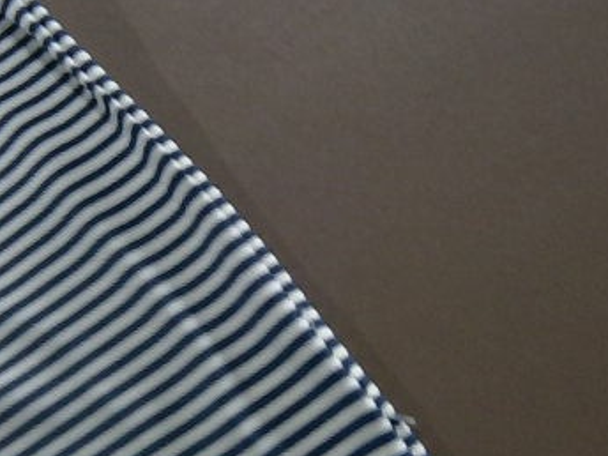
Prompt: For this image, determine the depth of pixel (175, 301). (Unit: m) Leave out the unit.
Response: 0.227

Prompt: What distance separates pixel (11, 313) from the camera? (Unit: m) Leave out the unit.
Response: 0.239

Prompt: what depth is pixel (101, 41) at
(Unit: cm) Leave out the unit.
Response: 24.7

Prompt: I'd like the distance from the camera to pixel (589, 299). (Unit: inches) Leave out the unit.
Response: 8.1

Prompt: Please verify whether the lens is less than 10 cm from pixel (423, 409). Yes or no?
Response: No.

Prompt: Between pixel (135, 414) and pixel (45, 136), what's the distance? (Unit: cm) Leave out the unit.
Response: 8.7

